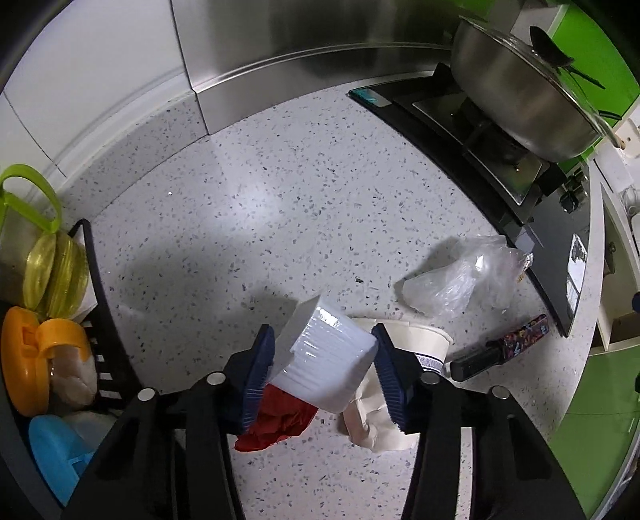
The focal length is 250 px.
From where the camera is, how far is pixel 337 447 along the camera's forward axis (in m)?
0.14

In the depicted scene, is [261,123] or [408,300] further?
[261,123]

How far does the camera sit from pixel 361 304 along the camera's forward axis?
0.582 feet

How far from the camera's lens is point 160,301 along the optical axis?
0.16 m

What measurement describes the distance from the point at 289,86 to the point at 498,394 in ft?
1.07

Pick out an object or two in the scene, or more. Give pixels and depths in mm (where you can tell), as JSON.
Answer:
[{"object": "black rack", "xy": [100, 300]}, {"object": "steel backsplash", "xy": [280, 48]}, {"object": "crushed paper cup", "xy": [407, 348]}, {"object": "red crumpled wrapper", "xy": [276, 424], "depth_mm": 115}, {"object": "white square plastic container", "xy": [325, 356], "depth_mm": 99}]

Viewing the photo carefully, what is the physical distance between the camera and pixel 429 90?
0.28m

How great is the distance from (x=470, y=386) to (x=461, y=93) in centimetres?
42.9

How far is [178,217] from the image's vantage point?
18.6cm

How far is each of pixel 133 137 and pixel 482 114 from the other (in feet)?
1.22

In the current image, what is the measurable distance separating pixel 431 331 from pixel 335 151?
0.611ft

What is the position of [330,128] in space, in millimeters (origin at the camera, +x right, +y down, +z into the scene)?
(9, -154, 235)

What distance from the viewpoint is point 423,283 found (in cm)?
16.5

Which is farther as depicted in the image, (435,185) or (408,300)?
(435,185)

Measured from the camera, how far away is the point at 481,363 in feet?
0.50

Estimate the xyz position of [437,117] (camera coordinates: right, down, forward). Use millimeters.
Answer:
(150, -200, 249)

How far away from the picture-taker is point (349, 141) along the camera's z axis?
0.756 feet

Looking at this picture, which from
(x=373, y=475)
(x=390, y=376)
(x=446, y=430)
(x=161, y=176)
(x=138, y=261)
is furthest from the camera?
(x=161, y=176)
